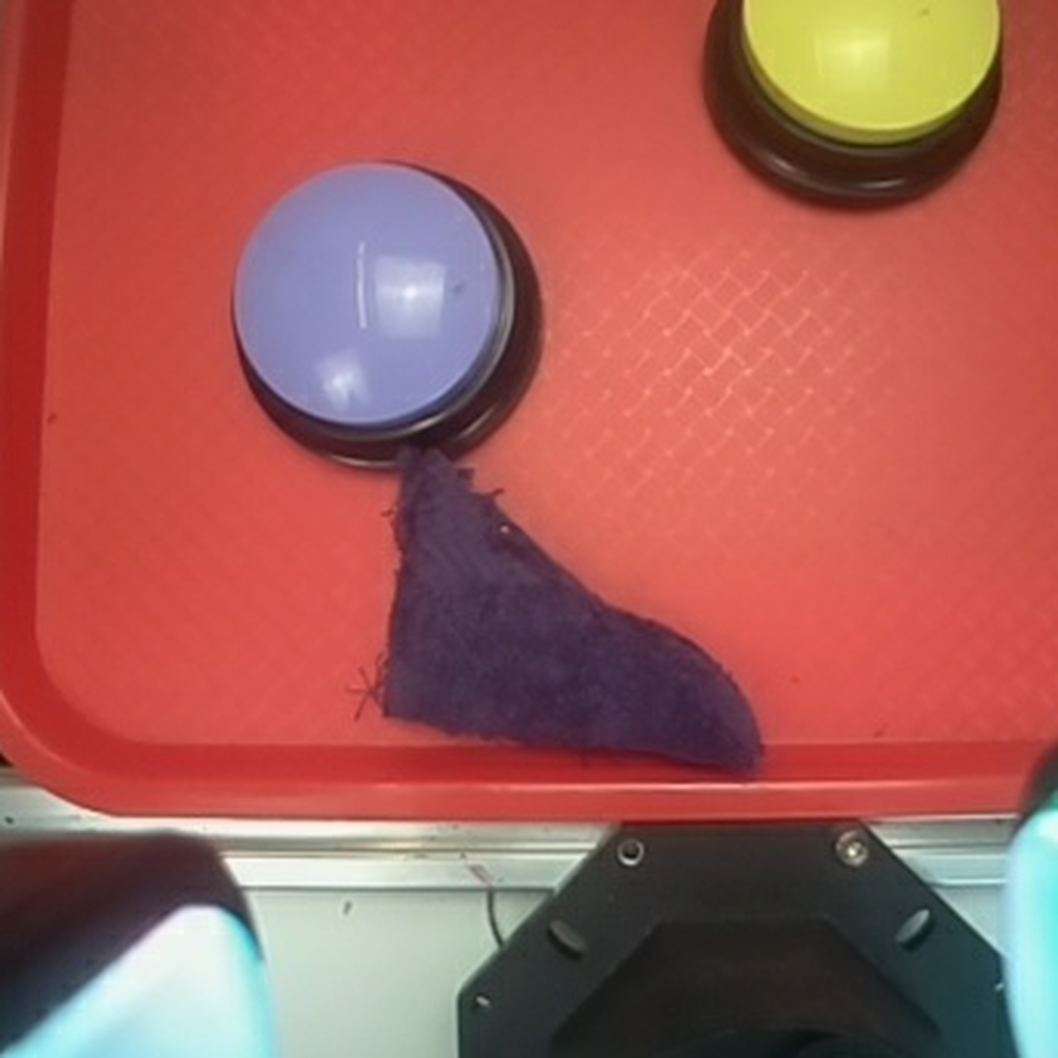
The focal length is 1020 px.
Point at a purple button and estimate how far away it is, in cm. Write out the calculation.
Pixel: (373, 299)
Opposite edges: (235, 306), (518, 306)
Size in the image = 518 - 235 = 283 px
Real size ≈ 7.3 cm
Distance from the camera = focal length × real size / size in the image = 1020 × 7.3 / 283 = 26.3 cm
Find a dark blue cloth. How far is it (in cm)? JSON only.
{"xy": [539, 647], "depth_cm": 26.8}
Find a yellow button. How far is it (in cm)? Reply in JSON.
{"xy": [868, 23], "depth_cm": 26.3}
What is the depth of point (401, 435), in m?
0.26
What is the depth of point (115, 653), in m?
0.28
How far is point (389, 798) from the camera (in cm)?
26.9
